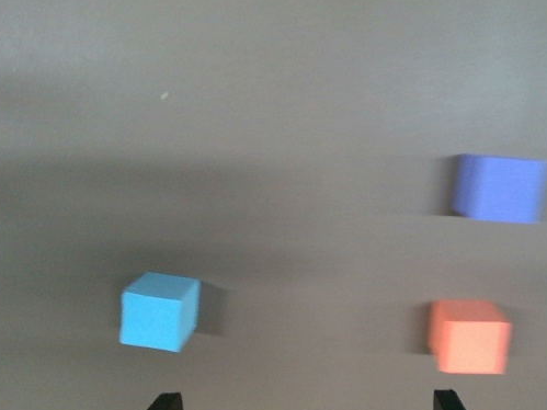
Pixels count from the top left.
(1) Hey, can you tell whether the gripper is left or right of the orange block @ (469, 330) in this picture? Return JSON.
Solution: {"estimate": "left"}
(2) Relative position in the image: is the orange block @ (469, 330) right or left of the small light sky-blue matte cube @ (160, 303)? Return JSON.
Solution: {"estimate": "right"}
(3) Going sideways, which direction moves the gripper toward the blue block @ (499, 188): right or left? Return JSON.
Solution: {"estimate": "right"}
